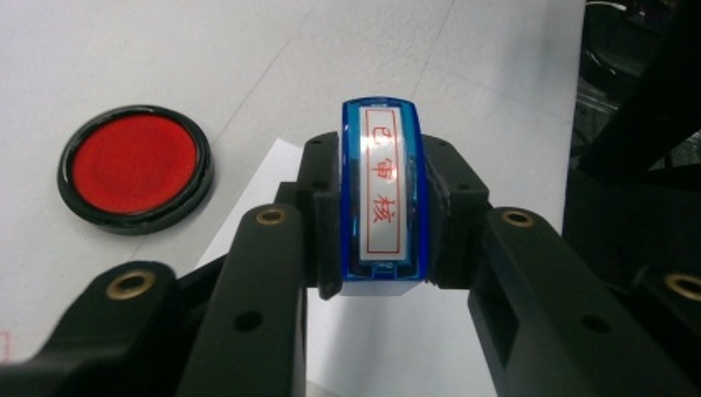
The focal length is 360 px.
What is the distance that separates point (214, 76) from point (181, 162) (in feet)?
0.23

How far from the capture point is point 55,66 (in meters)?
0.21

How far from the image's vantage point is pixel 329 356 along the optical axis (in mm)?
158

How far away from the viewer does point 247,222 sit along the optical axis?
7.8 centimetres

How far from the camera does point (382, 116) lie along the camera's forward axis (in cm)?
10.2

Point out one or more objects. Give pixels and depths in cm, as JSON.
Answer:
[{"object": "stamp", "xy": [381, 194], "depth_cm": 9.5}]

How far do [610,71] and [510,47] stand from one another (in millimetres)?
489

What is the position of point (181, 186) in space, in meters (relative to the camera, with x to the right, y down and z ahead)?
(-0.082, -0.006, 0.172)

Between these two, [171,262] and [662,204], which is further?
[662,204]

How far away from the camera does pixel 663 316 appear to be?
5.8 cm

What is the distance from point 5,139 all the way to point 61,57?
0.198 feet

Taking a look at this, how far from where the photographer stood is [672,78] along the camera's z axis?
0.29 metres

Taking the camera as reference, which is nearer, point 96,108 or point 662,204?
point 96,108

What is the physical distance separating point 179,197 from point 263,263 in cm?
12.3

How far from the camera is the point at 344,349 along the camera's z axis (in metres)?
0.16

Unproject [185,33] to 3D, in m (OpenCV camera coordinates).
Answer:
(-0.107, -0.107, 0.231)

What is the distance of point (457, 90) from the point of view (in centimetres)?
24.1
